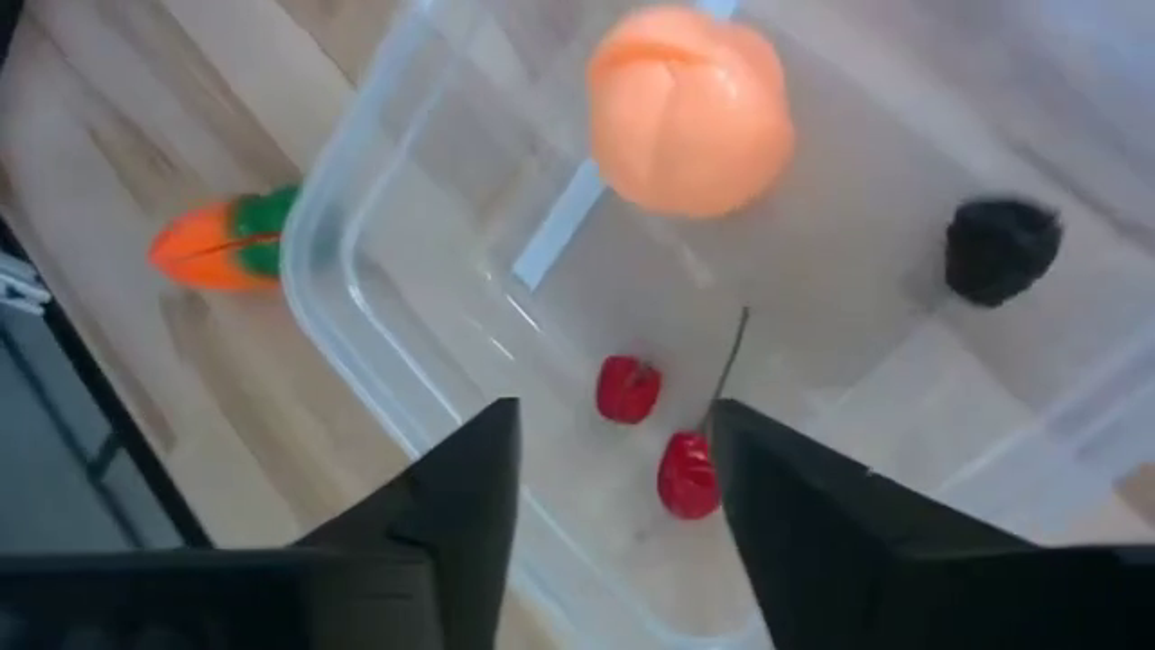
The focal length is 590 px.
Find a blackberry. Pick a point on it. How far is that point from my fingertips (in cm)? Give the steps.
Where the fingertips would meet: pixel (634, 425), depth ~ 10.9 cm
Blackberry: pixel (1002, 248), depth ~ 13.8 cm
Ahead = object depth - fingertip depth = 13.8 - 10.9 = 2.9 cm
Right of the fingertips ~ 9.0 cm
Down from the fingertips ~ -3.6 cm
Distance = sqrt(ahead**2 + right**2 + down**2) = sqrt(2.9**2 + 9.0**2 + (-3.6)**2) = 10.1 cm
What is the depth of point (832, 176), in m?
0.17
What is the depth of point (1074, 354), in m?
0.15
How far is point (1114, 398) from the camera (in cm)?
14.9
